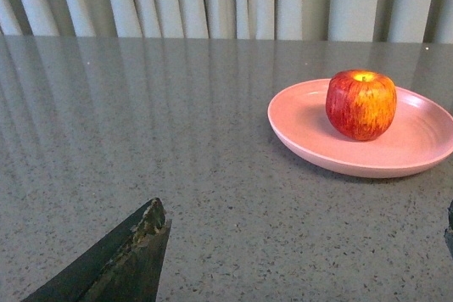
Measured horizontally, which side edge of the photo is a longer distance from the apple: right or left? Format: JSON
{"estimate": "left"}

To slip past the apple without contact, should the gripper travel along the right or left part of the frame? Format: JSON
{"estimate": "left"}

